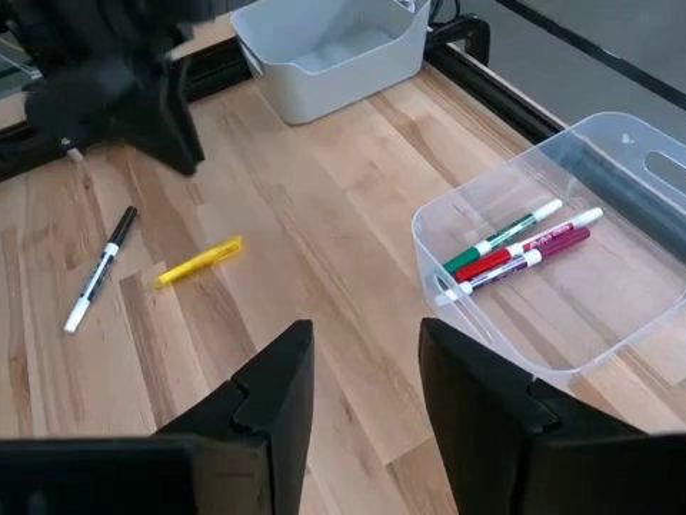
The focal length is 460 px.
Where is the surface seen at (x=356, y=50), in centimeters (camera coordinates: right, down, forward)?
(1.6, -26.1, 58.4)

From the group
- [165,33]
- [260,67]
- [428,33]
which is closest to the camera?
[165,33]

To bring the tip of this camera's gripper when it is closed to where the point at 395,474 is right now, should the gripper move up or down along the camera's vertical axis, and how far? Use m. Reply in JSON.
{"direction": "down", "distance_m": 0.121}

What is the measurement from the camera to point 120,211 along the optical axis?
0.469 metres

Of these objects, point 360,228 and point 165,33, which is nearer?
point 165,33

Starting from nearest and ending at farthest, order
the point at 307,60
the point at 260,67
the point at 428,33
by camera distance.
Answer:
the point at 260,67
the point at 428,33
the point at 307,60

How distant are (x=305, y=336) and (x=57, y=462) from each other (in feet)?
0.204

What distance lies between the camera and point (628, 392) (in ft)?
1.019

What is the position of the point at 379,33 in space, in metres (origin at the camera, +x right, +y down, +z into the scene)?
(0.046, -0.288, 0.596)

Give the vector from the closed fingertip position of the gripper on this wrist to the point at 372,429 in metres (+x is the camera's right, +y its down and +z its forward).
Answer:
(0.012, 0.099, 0.206)

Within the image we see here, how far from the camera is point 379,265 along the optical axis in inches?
15.48

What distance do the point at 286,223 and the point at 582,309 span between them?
25.6cm

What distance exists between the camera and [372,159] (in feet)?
1.537

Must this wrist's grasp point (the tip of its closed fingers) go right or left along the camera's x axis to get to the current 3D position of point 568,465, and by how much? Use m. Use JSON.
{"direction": "right", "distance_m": 0.018}

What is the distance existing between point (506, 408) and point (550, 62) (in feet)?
7.331

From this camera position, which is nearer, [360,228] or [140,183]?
[360,228]

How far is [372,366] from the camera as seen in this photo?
0.341m

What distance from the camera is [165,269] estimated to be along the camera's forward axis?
417 millimetres

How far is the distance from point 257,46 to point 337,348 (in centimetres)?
39.0

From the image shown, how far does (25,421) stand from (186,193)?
24.4 centimetres

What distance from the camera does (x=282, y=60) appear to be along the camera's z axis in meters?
0.581

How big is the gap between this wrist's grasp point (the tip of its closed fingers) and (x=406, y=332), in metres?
0.251

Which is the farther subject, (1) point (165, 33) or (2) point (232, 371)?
(2) point (232, 371)

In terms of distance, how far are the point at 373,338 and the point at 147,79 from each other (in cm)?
24.2

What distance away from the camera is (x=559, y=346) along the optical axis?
1.095 feet

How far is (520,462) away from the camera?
6.1 cm

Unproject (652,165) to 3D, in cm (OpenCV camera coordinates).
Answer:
(22.9, -6.8, 34.7)
